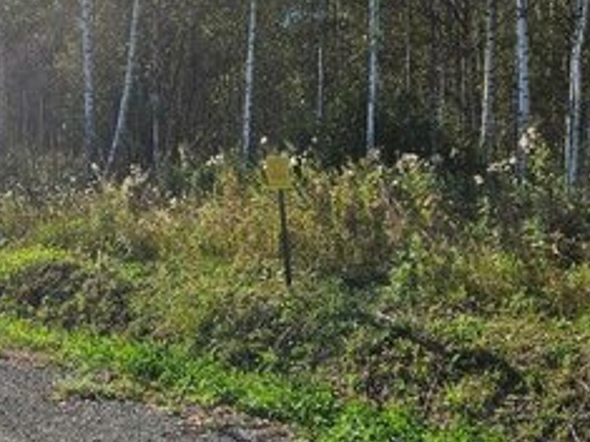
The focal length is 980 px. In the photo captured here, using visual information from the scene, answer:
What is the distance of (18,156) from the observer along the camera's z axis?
16.6 meters

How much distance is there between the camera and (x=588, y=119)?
2487cm

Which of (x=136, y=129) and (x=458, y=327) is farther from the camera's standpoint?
(x=136, y=129)

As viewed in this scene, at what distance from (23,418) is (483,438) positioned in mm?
2741

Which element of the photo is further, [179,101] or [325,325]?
[179,101]

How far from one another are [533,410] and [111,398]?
8.65 ft

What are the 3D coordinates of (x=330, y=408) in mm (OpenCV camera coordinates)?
(209, 1186, 6256)

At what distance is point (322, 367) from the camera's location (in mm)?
7124

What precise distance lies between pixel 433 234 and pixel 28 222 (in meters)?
5.63

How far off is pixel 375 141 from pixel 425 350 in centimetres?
1096

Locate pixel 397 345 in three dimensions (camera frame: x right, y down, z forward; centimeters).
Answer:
(70, 88, 705)

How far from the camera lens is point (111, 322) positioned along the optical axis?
8685mm

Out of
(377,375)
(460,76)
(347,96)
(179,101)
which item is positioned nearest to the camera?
(377,375)

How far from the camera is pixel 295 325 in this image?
7614 millimetres

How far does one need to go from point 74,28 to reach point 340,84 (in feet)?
25.6

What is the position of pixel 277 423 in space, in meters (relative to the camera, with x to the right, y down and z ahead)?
(-0.12, 1.24, 6.02)

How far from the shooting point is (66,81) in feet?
93.4

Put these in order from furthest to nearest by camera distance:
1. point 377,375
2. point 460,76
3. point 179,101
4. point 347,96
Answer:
point 179,101 → point 460,76 → point 347,96 → point 377,375

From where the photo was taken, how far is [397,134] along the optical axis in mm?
17837

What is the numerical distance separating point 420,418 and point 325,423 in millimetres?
692

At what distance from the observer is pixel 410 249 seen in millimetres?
8694

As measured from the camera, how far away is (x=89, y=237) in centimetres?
1093

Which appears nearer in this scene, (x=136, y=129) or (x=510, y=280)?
(x=510, y=280)
